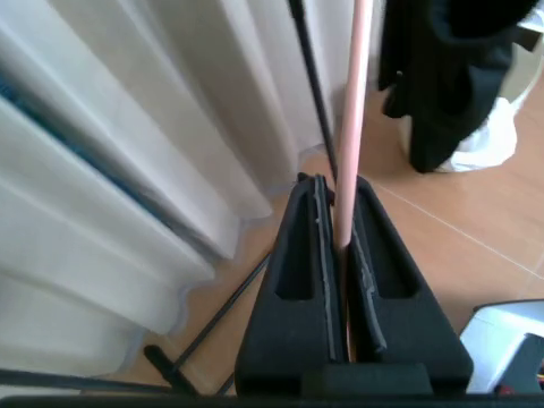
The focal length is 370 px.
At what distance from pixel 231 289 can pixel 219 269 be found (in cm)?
9.5

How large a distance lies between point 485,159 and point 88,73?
874 millimetres

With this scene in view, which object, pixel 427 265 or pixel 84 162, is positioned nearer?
pixel 84 162

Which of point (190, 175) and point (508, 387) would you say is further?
point (190, 175)

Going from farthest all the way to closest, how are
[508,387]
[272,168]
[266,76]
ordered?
[272,168] → [266,76] → [508,387]

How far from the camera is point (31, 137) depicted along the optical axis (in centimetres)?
62.7

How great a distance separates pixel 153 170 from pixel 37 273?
299mm

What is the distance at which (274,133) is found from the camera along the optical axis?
1083 mm

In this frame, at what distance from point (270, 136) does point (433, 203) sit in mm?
572

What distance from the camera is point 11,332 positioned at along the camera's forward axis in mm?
800

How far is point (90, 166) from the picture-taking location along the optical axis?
0.729 meters

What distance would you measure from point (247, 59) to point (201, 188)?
34.9 cm

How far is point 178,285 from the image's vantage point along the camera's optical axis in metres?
1.156

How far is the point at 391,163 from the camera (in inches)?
50.70

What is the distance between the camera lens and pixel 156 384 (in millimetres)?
1131

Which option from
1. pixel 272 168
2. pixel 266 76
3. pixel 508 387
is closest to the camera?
pixel 508 387

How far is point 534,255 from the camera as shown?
993mm

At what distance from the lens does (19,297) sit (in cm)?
77.4

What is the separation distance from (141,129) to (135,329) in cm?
65.3

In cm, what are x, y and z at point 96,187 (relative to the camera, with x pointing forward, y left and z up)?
(75.3, 34.2, 3.2)

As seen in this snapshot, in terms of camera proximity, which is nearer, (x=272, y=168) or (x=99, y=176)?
(x=99, y=176)

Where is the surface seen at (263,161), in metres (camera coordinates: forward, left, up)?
(1.137, 0.023, 0.130)

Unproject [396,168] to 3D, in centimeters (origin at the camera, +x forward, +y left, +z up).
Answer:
(127.3, -44.1, 12.7)
